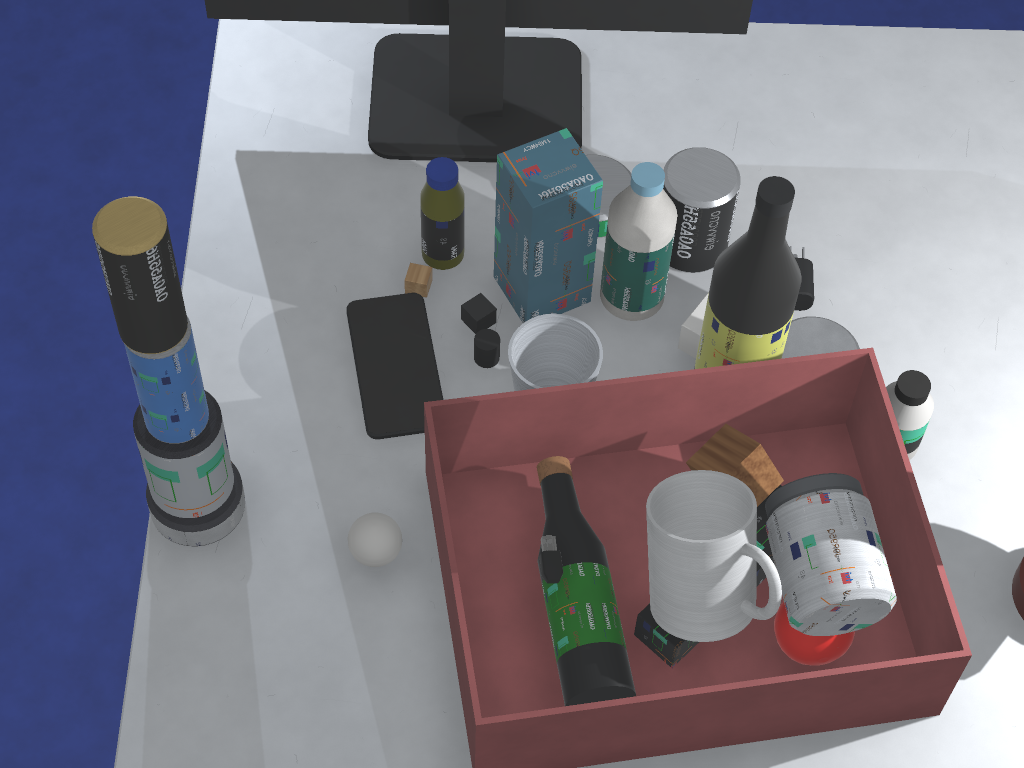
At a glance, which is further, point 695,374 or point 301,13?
point 301,13

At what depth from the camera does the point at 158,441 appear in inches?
60.97

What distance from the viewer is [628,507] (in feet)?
5.540

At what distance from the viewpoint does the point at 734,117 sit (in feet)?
6.402

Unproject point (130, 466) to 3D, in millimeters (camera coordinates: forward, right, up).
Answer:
(2655, -543, -117)

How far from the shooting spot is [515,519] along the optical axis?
1.679 m

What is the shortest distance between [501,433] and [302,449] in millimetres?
193

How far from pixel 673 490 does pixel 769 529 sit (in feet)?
0.280

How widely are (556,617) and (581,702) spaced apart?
75mm

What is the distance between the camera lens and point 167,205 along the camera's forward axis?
2914 millimetres

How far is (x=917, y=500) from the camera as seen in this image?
1.565m

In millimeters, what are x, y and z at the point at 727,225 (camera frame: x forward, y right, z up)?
(1792, 207, 152)

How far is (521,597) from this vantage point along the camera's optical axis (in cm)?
163.6

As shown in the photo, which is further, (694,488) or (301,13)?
(301,13)

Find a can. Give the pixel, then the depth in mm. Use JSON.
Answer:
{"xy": [171, 391], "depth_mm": 1479}

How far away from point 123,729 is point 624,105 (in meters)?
0.830

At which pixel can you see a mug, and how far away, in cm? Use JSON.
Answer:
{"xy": [706, 571], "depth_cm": 149.2}

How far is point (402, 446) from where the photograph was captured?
5.647 feet

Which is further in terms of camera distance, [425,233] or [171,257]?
[425,233]
